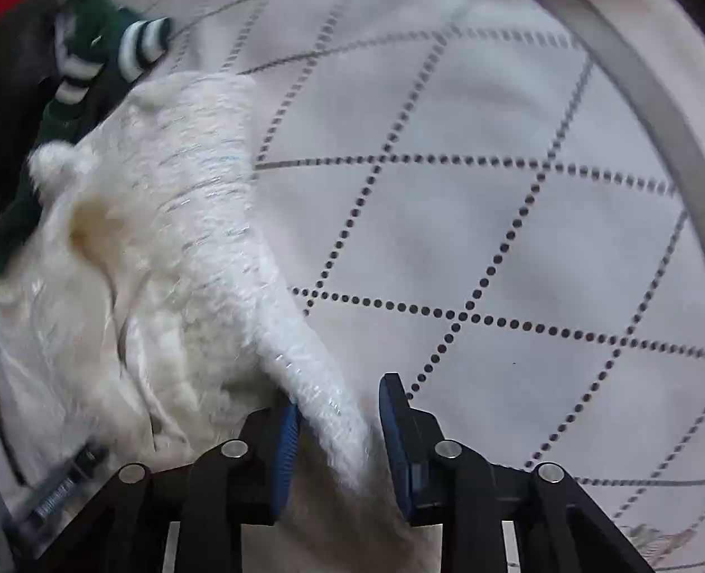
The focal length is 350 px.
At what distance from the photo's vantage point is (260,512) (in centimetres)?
6.0

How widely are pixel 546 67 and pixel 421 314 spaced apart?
0.12 m

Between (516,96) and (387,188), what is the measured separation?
7.0cm

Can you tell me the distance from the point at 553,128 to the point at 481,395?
110 millimetres

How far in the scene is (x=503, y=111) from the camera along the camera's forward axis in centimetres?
11.9

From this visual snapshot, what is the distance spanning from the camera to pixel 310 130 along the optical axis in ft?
0.53

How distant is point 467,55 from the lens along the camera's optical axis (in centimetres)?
12.4

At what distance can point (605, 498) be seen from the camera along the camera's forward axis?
0.304ft

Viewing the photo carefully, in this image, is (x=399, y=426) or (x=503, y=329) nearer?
(x=399, y=426)

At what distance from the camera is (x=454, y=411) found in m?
0.13

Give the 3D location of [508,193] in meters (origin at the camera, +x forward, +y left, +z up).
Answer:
(0.120, -0.060, 0.036)

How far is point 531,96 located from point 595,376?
11.3 centimetres

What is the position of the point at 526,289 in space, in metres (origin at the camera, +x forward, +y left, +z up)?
(0.117, -0.064, -0.001)

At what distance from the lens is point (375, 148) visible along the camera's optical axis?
0.477 ft

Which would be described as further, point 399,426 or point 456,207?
point 456,207

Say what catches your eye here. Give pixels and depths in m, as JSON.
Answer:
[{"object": "bedspread", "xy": [510, 227], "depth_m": 0.120}]

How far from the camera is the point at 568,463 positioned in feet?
0.34
